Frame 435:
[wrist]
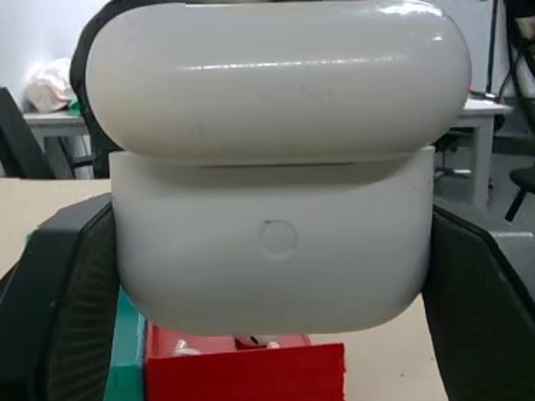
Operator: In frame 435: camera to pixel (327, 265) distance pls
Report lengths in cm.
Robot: 8.5
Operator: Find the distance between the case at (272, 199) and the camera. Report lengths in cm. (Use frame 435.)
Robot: 8.4
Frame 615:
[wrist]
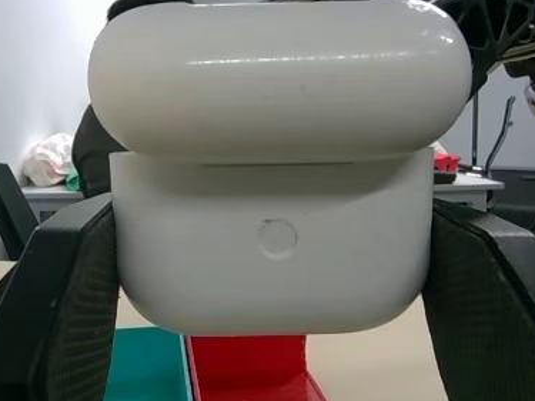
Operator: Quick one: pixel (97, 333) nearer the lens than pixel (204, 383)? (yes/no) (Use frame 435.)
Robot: Yes.
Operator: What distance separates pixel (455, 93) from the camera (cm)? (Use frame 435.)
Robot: 7.9
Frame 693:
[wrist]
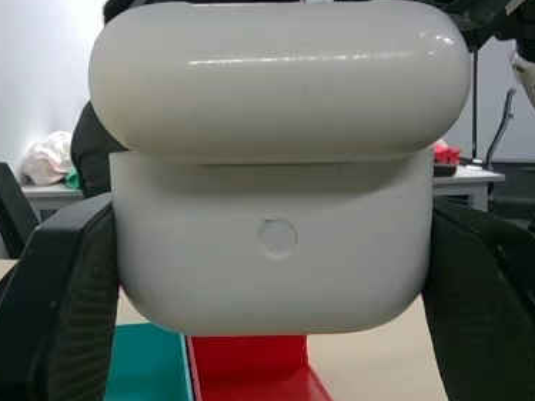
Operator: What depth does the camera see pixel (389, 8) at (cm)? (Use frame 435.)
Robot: 8.1
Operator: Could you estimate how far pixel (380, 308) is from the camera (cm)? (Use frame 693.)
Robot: 8.7
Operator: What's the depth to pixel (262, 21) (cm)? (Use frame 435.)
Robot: 7.8
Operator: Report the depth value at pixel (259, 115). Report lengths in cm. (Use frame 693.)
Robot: 7.3
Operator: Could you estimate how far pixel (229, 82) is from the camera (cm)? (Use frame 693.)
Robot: 7.1
